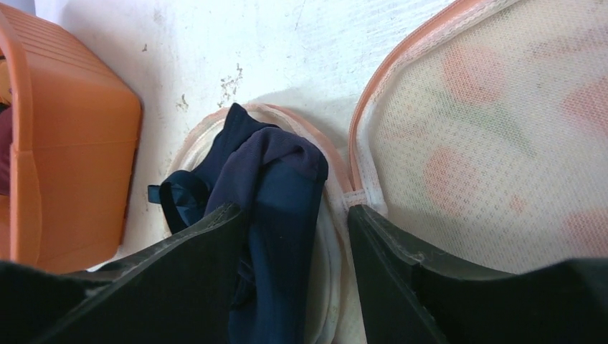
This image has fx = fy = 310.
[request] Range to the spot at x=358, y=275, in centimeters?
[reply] 13.1 cm.
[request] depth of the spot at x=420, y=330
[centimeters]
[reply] 6.5 cm.
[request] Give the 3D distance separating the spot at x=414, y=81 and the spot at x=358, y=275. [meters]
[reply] 0.092 m.
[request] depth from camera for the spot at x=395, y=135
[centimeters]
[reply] 15.3 cm.
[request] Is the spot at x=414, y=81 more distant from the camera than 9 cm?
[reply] Yes.
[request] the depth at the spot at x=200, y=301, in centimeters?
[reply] 8.9 cm.
